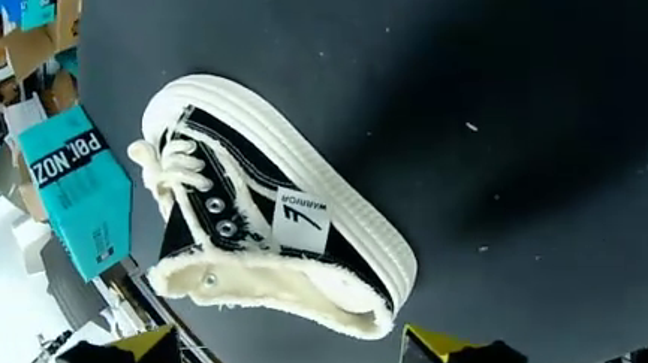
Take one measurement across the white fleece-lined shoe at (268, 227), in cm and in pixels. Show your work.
Physical size ≈ 14.3 cm
Edges: (252, 306), (290, 125)
Apparent size = √((290 − 252)² + (306 − 125)²) = 185 px
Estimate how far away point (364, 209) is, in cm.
20.6
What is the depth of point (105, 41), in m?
0.327
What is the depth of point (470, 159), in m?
0.150
